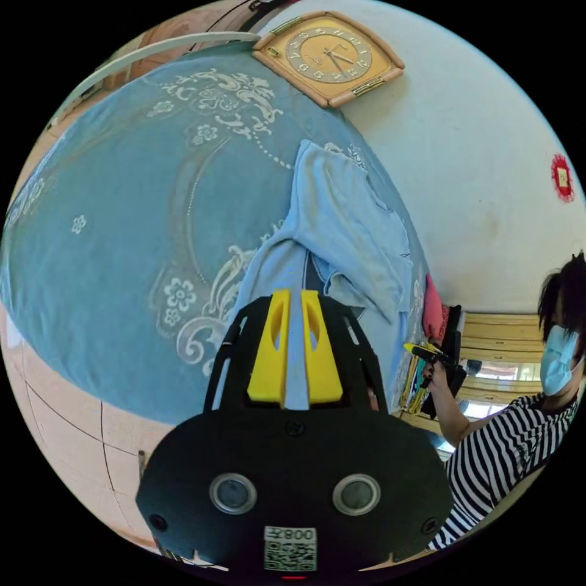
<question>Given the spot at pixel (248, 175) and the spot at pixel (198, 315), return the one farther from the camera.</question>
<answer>spot at pixel (248, 175)</answer>
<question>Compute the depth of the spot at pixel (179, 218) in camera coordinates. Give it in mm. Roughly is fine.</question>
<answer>146</answer>
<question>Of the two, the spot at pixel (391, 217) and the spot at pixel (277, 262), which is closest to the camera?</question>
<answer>spot at pixel (277, 262)</answer>
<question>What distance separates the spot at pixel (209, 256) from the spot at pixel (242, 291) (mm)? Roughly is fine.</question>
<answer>54</answer>
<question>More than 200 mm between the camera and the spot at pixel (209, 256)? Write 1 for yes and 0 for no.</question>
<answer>0</answer>
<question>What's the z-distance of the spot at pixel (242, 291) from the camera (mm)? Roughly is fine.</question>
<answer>191</answer>
